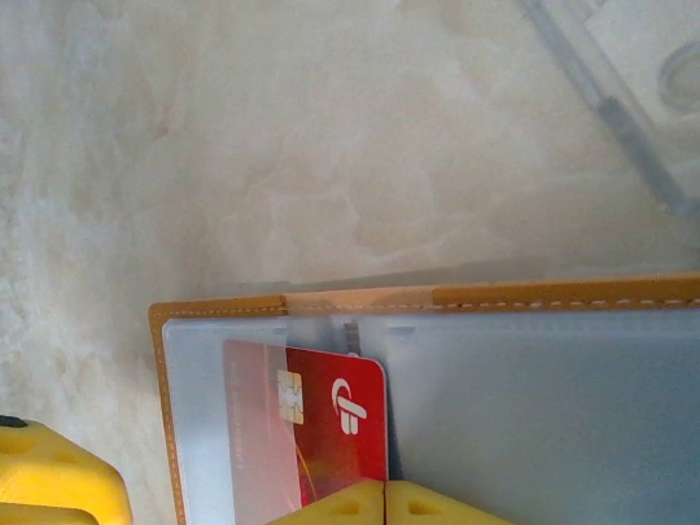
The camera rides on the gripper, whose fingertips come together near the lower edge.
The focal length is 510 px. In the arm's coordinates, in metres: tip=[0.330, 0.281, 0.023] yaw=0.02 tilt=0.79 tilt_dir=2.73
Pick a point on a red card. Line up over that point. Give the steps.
Red card: at (307, 408)
Spot straight below the gripper: (420, 487)
Gap right in the picture ≈ -0.024 m
Gap up in the picture ≈ 0.013 m
Picture right, in the arm's axes = (cos(yaw), sin(yaw)) = (cos(0.02), sin(0.02)) = (1.000, 0.020)
Picture up, in the arm's axes = (-sin(yaw), cos(yaw)) = (-0.020, 1.000)
Move = gap right × picture right + gap up × picture up = -0.024 × (1.000, 0.020) + 0.013 × (-0.020, 1.000) = (-0.024, 0.013) m
Target = tip + move = (0.330, 0.281) + (-0.024, 0.013) = (0.306, 0.294) m
Length of the move = √((-0.024)² + 0.013²) = 0.027 m
Already lined up (within 0.02 m)? 0.027 ≥ 0.02, so no
